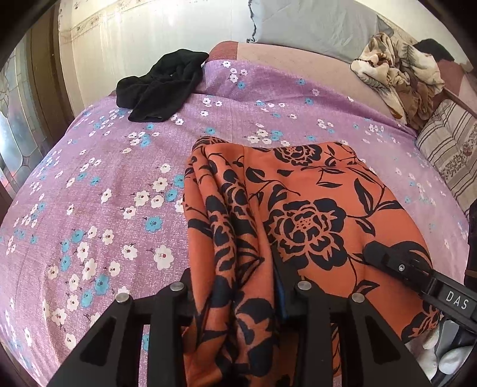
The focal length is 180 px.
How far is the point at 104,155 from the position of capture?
0.29 m

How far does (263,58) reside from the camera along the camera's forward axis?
0.42 metres

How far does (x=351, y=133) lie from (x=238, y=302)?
19.83 inches

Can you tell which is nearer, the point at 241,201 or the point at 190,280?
the point at 190,280

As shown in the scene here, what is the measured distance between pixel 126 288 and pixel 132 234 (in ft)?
0.21

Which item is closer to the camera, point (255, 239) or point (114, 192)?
point (255, 239)

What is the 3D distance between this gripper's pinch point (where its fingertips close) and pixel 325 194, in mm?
92

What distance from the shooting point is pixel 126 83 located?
357 mm

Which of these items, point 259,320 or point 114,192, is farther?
point 114,192

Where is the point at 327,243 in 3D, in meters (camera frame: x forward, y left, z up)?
(0.123, -0.068, -0.029)

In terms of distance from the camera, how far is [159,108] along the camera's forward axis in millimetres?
392

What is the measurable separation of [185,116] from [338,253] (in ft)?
1.39

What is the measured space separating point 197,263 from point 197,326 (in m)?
0.03

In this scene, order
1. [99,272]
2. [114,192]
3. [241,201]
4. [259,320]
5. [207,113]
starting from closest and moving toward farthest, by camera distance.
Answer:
1. [259,320]
2. [241,201]
3. [99,272]
4. [114,192]
5. [207,113]

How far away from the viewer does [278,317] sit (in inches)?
2.69

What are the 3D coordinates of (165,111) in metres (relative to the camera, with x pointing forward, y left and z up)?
(0.388, 0.181, 0.231)

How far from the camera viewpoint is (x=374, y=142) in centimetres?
38.7

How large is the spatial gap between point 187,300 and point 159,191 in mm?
188

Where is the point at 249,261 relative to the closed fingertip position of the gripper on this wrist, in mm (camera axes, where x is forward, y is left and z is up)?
(-43, -6, 6)

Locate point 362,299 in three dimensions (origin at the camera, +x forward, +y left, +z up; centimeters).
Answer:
(6.1, -5.7, -4.4)

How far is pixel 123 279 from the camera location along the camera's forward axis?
0.15 m

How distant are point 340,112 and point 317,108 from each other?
0.08m

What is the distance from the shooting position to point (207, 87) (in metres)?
0.46

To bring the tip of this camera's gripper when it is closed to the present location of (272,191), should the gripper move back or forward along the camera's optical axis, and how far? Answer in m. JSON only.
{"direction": "forward", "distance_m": 0.027}

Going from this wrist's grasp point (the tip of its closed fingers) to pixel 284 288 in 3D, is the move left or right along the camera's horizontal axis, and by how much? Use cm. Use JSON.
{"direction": "right", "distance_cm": 2.2}

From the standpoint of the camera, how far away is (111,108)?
1.484ft

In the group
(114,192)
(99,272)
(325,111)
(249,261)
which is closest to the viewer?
(249,261)
